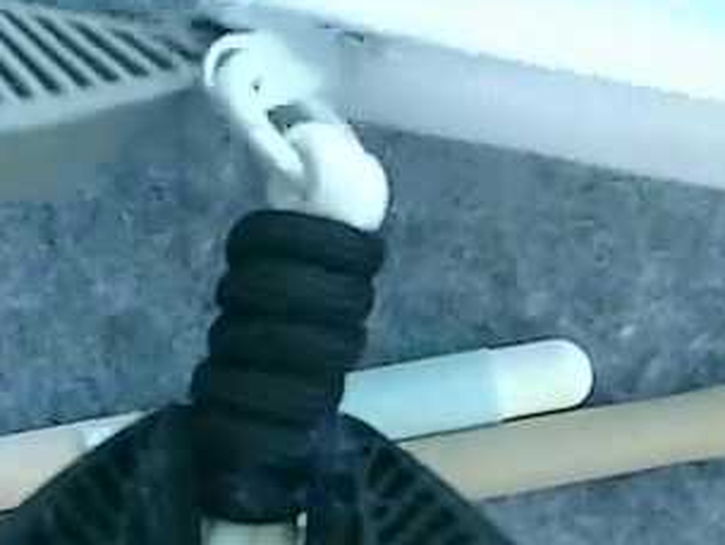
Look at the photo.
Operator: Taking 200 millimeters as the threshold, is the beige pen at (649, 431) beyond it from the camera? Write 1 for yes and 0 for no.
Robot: 0
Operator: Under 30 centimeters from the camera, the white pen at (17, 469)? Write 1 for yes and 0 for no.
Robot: 1
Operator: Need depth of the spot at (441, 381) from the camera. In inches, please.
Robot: The camera is 6.6 inches from the spot at (441, 381).
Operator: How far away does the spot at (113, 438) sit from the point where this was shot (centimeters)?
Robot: Depth: 11.6 centimeters.
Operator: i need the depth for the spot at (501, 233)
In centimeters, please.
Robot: 17.7 centimeters from the camera.
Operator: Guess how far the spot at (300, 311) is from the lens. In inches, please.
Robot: Around 4.5 inches.
